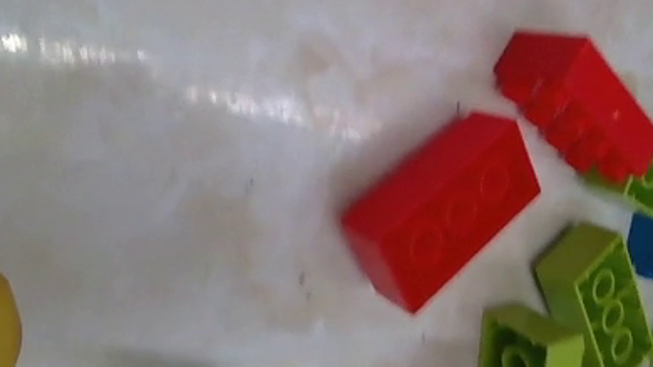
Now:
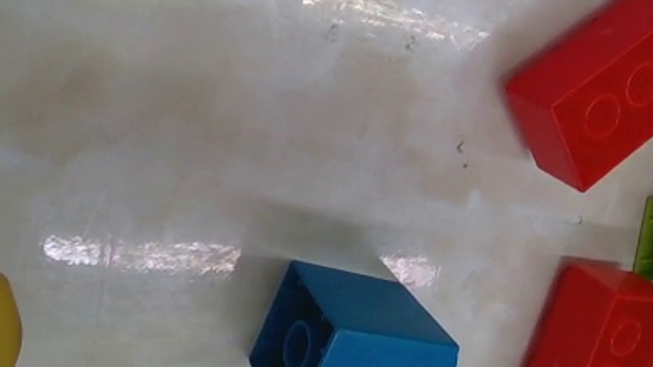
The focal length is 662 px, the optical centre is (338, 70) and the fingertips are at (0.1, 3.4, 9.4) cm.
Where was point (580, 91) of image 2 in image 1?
[403, 223]
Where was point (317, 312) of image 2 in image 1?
out of view
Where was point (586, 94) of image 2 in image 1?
[409, 226]
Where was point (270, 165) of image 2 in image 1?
[114, 313]
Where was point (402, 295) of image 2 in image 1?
out of view
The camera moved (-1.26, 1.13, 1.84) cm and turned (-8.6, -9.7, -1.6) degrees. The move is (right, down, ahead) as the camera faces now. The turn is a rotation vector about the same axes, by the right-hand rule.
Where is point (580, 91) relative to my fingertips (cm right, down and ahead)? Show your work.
Same point in image 1: (403, 223)
Lens distortion: small
Corrected for the turn = (403, 223) rotated by (8.6, 9.7, 1.6) degrees = (513, 127)
Shift in x = 513 - 580 = -67 px
Pixels from centre = 513 - 338 = 175 px
Depth = (focal length * move right - pixels from centre * move ahead) / shift = (662 * (-1.26) - 175 * 1.84) / (-67) = (-834.12 - 322) / (-67) = -1156.12 / (-67) = 17.3 cm
Right of the camera = (x - centre x) * depth / focal length = (580 - 338) * 17.3 / 662 = 6.3 cm
Down from the camera = (y - centre y) * depth / focal length = (91 - 70) * 17.3 / 662 = 0.5 cm
From the fingertips = (right, down, depth) - fingertips = (6.3, 0.5, 17.3) - (0.1, 3.4, 9.4) = (6.2, -2.9, 7.9) cm
Between the fingers? no
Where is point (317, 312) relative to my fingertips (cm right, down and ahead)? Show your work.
Same point in image 1: out of view, so can't triangulate
Depth ~ 16.2 cm
Right of the camera = (x - centre x) * depth / focal length = (317 - 338) * 16.2 / 662 = -0.5 cm
Down from the camera = (y - centre y) * depth / focal length = (312 - 70) * 16.2 / 662 = 5.9 cm
From the fingertips = (right, down, depth) - fingertips = (-0.5, 5.9, 16.2) - (0.1, 3.4, 9.4) = (-0.6, 2.5, 6.8) cm
Between the fingers? no
